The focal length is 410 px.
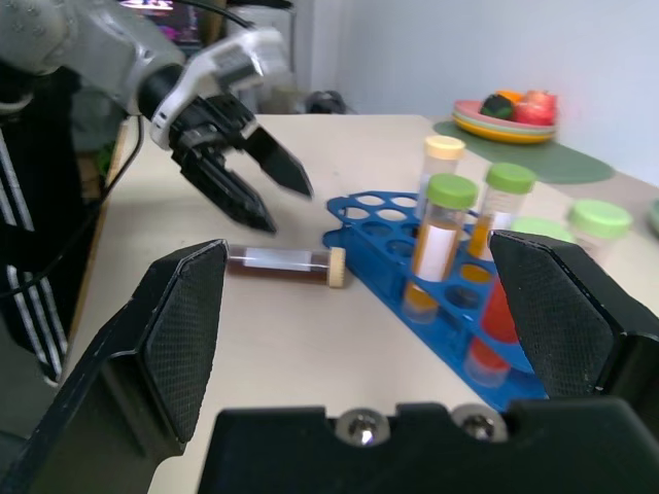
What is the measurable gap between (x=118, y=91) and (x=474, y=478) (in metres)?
0.331

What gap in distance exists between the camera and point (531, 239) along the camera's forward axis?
0.089 meters

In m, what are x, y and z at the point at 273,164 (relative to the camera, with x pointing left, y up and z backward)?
(0.043, 0.071, -0.347)

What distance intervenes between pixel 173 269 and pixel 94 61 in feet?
0.918

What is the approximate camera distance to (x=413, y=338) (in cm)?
32.2

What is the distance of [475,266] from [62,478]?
12.80 inches

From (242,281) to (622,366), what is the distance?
1.052 feet

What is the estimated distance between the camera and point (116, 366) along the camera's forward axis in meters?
0.060

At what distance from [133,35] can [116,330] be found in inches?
11.40

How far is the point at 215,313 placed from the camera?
9.3 cm

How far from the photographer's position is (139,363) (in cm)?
6.1

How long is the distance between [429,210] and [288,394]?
160 millimetres

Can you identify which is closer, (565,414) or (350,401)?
(565,414)

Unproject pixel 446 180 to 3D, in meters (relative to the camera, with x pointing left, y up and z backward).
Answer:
(-0.088, 0.047, -0.287)

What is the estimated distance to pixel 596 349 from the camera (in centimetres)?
6.6

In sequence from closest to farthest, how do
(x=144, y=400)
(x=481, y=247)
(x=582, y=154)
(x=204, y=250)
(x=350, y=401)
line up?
1. (x=144, y=400)
2. (x=204, y=250)
3. (x=350, y=401)
4. (x=481, y=247)
5. (x=582, y=154)

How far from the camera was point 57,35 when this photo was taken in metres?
0.265

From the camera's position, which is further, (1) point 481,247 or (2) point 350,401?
(1) point 481,247

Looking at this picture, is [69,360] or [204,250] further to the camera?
[69,360]

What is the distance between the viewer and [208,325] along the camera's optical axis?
0.088 meters

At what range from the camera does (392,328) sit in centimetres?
32.8

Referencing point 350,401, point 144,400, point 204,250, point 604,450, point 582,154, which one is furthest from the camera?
point 582,154

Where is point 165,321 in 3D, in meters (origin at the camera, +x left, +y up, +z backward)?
(0.026, -0.012, -0.067)
